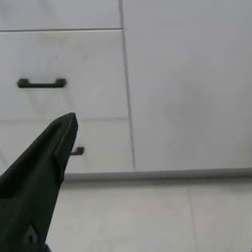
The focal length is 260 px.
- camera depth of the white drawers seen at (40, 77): 60.1 cm
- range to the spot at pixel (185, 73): 57.2 cm
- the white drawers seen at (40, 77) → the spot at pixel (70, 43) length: 10.8 cm
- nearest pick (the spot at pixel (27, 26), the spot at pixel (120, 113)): the spot at pixel (27, 26)
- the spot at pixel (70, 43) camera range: 54.7 cm
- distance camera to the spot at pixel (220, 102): 61.4 cm
